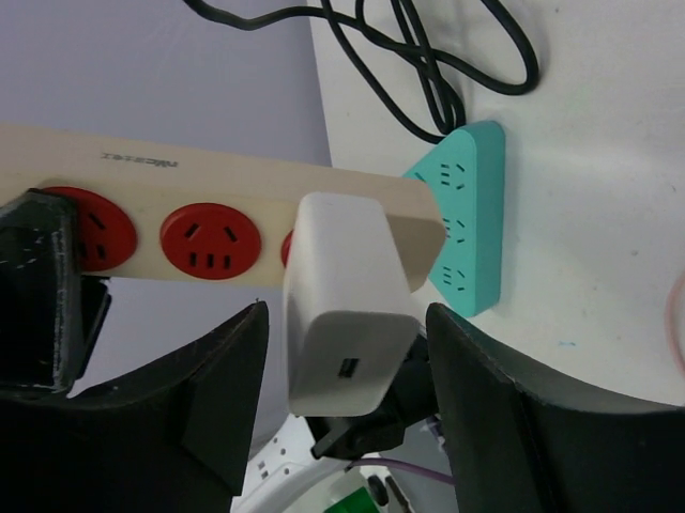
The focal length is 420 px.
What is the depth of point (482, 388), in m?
0.09
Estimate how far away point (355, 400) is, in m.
0.14
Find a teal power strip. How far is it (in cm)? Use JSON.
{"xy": [462, 170], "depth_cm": 29.1}
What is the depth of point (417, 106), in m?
0.37
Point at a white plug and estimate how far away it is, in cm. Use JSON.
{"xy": [350, 330], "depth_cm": 11.1}
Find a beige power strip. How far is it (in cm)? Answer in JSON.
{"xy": [151, 179], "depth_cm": 13.8}
